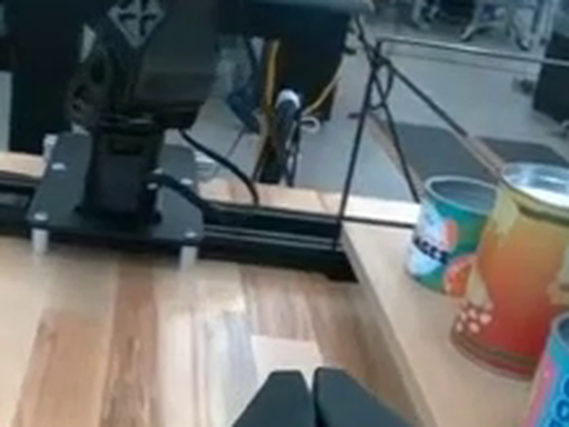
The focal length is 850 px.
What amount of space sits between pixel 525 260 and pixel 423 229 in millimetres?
117

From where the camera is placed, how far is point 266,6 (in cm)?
104.3

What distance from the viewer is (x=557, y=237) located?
0.433 m

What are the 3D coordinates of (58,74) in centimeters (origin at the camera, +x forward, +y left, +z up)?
(104.1, 27.9, 17.0)

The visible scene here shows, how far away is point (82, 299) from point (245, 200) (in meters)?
0.216

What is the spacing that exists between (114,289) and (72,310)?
0.143 ft

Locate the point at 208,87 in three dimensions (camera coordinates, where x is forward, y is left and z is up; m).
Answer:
(0.591, 0.054, 0.086)

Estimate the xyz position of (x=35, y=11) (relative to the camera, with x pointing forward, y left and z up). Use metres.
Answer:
(1.002, 0.297, 0.238)

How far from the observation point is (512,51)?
4.222 m

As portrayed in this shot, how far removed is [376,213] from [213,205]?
136mm

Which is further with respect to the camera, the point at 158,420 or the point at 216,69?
the point at 216,69

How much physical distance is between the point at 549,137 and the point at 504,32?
603mm

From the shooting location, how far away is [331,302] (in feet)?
2.019

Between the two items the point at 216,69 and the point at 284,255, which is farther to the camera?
the point at 284,255

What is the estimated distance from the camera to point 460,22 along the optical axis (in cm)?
428.2

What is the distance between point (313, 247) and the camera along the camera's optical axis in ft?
2.150

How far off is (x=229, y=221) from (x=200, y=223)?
0.141ft

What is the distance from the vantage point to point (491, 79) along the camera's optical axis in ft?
14.001

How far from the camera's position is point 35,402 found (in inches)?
17.24

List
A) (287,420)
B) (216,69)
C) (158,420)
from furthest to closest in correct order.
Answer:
(216,69) → (158,420) → (287,420)

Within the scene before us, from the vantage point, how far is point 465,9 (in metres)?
4.277

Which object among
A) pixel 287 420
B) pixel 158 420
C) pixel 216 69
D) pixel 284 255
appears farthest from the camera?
pixel 284 255
